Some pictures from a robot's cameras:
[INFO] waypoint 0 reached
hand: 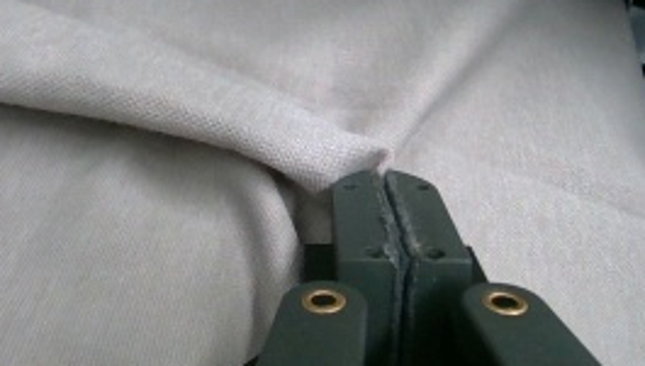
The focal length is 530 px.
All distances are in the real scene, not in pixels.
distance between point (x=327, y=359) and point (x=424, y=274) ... 24 millimeters
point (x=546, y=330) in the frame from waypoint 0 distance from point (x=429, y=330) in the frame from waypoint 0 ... 20 millimeters
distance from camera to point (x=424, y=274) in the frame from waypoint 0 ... 78 millimeters
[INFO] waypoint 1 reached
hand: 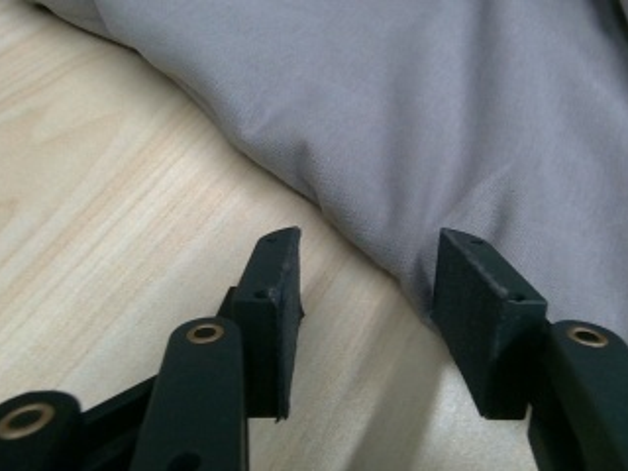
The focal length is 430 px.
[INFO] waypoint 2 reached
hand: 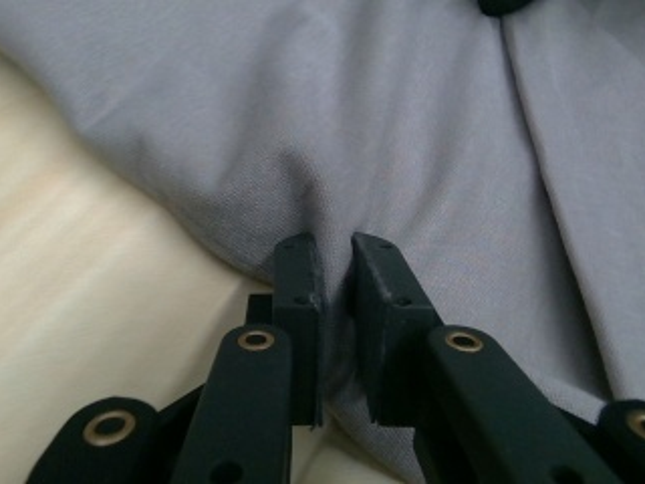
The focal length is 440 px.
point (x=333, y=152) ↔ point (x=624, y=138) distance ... 122 millimeters
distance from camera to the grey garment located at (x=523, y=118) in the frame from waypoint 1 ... 131 millimeters
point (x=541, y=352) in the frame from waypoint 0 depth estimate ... 61 millimeters
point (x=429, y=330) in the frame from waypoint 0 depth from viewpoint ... 80 millimeters
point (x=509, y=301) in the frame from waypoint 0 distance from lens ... 71 millimeters
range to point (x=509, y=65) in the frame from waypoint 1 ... 148 millimeters
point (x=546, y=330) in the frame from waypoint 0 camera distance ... 64 millimeters
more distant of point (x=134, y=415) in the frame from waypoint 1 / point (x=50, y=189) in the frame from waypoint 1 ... Point (x=50, y=189) in the frame from waypoint 1
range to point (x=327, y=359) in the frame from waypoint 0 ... 60 millimeters
